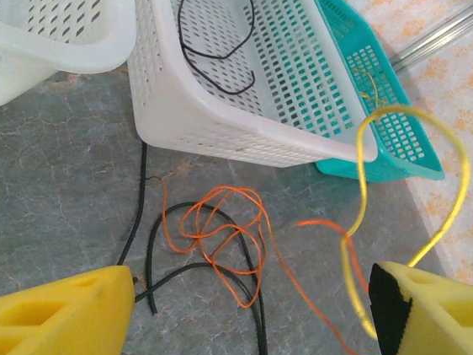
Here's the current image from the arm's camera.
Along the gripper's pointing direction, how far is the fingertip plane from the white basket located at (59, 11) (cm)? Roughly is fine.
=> around 15 cm
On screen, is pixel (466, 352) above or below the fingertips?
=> below
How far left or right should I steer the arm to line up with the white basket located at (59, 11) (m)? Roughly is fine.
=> left: 0.12 m
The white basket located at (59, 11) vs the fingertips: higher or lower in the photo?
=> higher
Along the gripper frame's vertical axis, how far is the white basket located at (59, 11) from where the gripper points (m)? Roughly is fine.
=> up: 0.06 m
